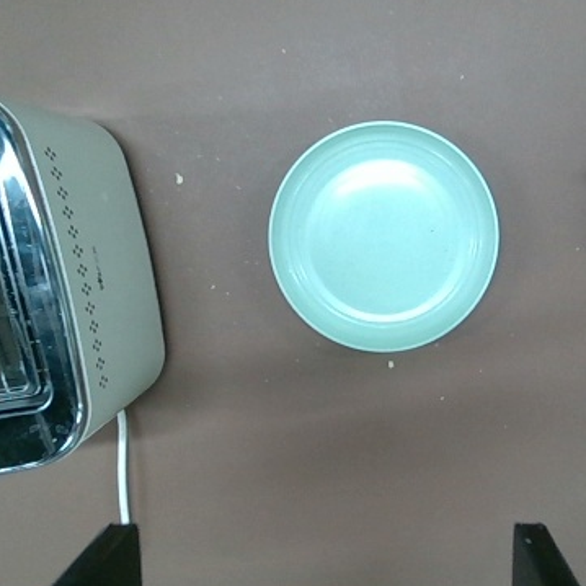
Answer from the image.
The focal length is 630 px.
The gap from the gripper tips to the toaster @ (2, 315) is around 33.7 centimeters.
